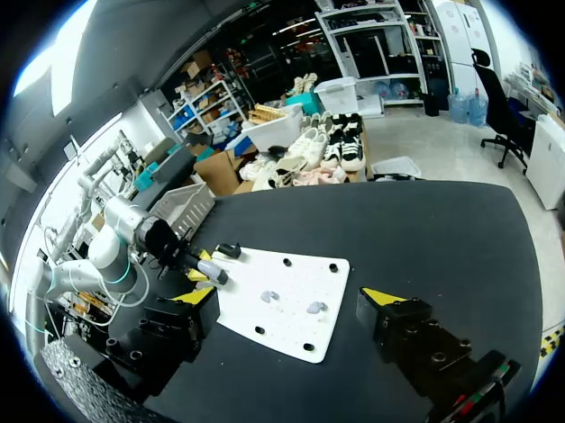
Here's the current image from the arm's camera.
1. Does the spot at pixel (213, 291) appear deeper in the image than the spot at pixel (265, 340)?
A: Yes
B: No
B
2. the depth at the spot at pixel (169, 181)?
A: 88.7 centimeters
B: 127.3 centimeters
B
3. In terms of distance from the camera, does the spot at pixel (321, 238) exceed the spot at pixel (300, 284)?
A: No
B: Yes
B
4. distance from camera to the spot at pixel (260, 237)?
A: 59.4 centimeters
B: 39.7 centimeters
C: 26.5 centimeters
B
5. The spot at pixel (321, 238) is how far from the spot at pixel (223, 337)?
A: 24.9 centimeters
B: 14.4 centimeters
A
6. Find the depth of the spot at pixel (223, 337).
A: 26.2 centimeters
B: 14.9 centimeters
A
